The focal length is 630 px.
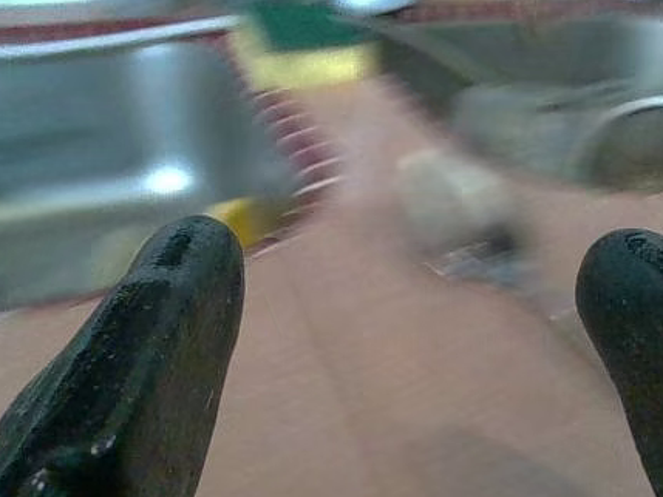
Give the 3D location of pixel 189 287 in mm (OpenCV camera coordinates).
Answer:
(-19, 5, 84)

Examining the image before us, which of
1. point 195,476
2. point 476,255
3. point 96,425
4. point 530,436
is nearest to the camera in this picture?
point 96,425

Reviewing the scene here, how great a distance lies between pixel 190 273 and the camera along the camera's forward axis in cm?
8.7

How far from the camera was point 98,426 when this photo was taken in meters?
0.06

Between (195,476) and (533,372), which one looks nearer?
(195,476)

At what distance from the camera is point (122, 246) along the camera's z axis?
49.4 cm

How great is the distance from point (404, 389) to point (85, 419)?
0.13 m

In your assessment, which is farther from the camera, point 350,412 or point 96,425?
point 350,412

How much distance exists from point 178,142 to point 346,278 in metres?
0.33

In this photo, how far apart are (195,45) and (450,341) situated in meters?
0.35

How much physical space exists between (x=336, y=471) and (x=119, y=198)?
41.6 cm

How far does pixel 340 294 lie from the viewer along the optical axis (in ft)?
0.71

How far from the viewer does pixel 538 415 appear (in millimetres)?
174

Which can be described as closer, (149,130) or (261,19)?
(261,19)

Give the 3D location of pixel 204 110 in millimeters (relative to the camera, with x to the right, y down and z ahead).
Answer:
(-96, -106, 479)

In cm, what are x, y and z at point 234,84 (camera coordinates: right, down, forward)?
(-6.5, -11.0, 41.7)

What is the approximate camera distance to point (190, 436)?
0.08 metres

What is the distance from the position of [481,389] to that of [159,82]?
1.265 ft

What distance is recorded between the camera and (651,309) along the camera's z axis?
82 mm

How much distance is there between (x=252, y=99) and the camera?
380mm

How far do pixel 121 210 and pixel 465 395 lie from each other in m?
0.41

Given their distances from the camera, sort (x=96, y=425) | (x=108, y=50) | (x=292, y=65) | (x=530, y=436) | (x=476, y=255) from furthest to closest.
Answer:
(x=108, y=50) → (x=292, y=65) → (x=476, y=255) → (x=530, y=436) → (x=96, y=425)

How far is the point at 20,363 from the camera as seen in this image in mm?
190
